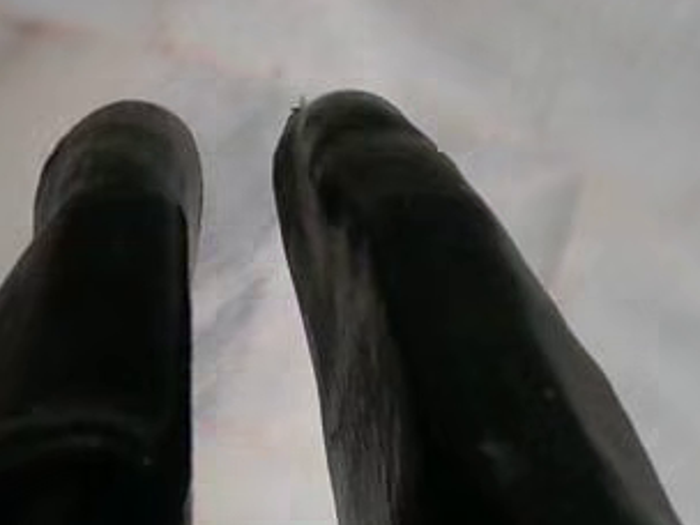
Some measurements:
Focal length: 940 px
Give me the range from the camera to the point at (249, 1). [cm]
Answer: Maybe 63.6cm.
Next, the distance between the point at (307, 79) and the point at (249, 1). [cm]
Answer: I get 6.7cm.
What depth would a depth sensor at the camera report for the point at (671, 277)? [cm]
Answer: Around 72.3cm.
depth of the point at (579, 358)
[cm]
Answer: Roughly 8.3cm from the viewpoint.
